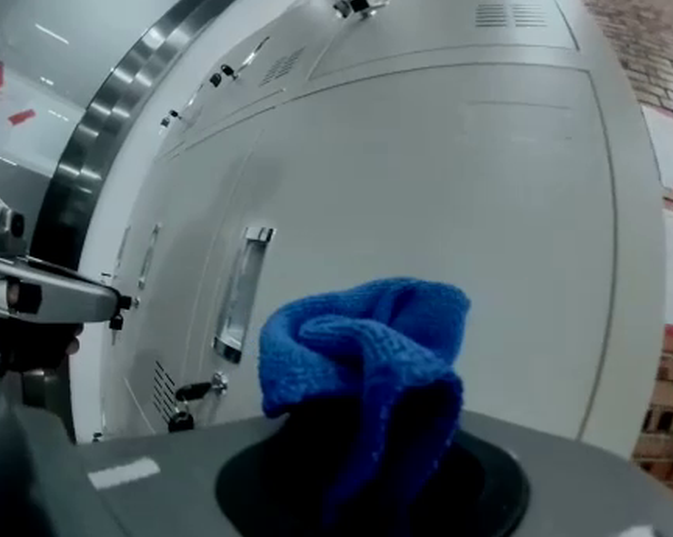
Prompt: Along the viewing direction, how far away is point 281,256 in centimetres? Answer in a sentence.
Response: That's 16.7 centimetres.

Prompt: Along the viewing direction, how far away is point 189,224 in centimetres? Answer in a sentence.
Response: That's 27.7 centimetres.

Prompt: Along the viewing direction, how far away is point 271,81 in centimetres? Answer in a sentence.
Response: That's 28.2 centimetres.

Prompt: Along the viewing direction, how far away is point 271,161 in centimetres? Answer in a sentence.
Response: That's 20.9 centimetres.

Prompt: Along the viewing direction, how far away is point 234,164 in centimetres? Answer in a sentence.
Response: That's 25.2 centimetres.

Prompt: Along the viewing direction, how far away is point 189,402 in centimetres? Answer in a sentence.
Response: That's 19.7 centimetres.

